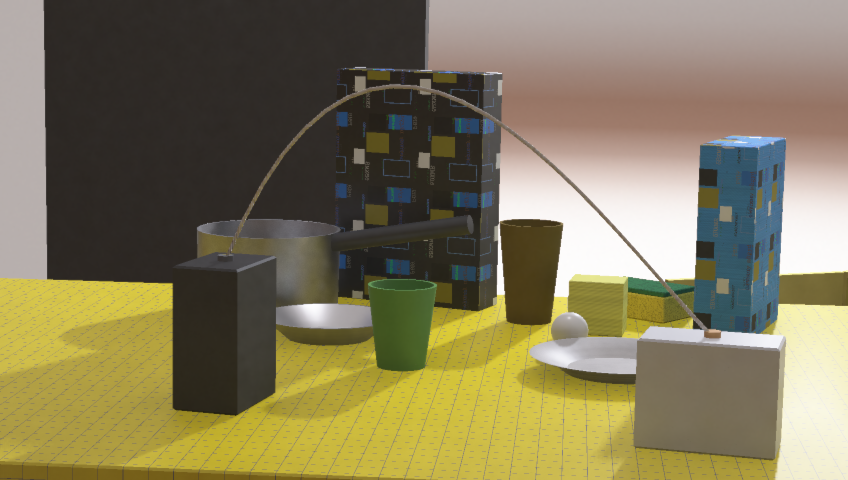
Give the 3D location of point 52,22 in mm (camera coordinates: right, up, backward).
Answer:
(-820, 480, -3742)

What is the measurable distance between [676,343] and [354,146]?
76.6cm

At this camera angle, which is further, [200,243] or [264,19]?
[264,19]

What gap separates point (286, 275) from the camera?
6.359ft

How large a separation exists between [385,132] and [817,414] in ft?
2.329

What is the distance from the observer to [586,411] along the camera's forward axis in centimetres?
153.6

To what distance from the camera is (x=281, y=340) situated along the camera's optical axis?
1.830 m

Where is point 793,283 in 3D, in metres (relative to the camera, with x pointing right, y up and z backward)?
(0.735, -0.086, -3.368)

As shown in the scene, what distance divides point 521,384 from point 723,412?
295 mm

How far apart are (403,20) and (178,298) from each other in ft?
7.371

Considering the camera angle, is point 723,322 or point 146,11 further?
point 146,11

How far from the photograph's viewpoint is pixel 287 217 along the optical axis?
3.755 m

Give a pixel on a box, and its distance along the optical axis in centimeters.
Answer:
[420, 179], 203.5 centimeters

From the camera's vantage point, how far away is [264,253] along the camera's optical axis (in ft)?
6.330

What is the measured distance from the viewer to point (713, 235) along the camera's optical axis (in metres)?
1.864

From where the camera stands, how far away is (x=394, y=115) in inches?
80.32

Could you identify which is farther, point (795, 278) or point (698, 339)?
point (795, 278)

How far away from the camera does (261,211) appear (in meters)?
3.758
